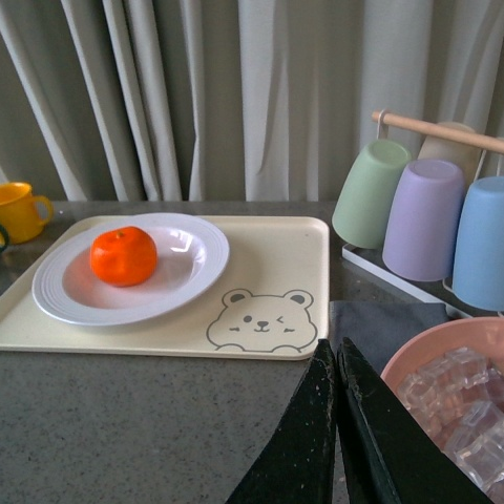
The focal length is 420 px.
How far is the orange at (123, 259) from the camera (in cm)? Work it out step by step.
Real size: about 6.8 cm
Edge pixels: (123, 227), (123, 286)
Size in pixels = 286 - 227 = 59 px
Depth = focal length * real size / size in pixels = 420 * 6.8 / 59 = 48.4 cm
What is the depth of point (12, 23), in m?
0.546
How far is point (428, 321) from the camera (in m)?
0.413
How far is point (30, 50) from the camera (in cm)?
57.3
